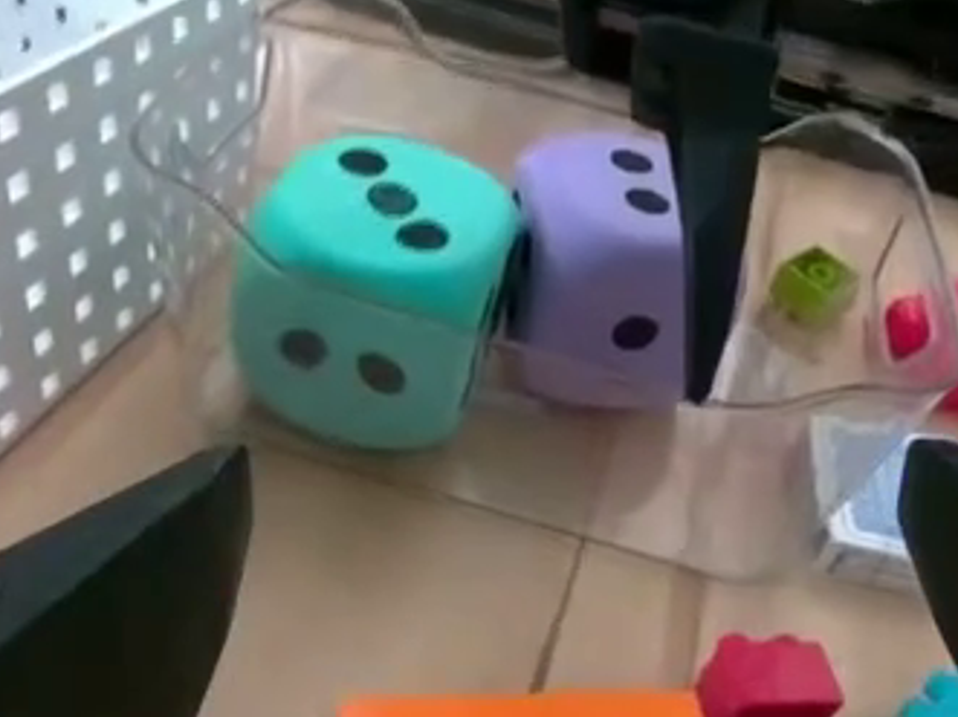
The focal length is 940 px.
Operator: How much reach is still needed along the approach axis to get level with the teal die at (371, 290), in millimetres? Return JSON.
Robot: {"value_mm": 177}
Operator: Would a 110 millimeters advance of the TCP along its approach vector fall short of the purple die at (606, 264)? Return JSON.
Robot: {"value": true}
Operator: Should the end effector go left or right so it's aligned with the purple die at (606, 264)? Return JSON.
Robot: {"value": "right"}
